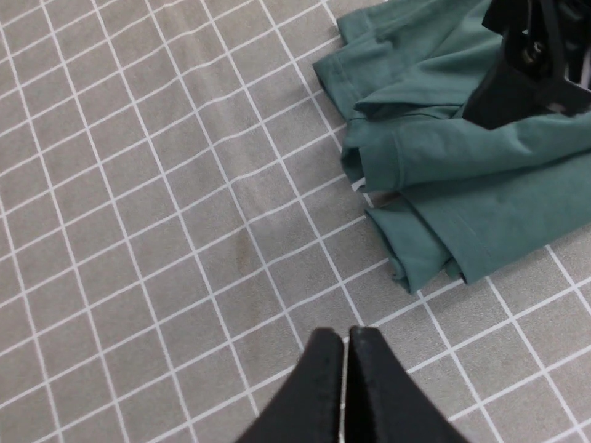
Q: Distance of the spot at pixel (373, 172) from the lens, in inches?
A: 15.2 in from the camera.
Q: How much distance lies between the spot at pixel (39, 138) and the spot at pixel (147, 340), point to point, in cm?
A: 22.0 cm
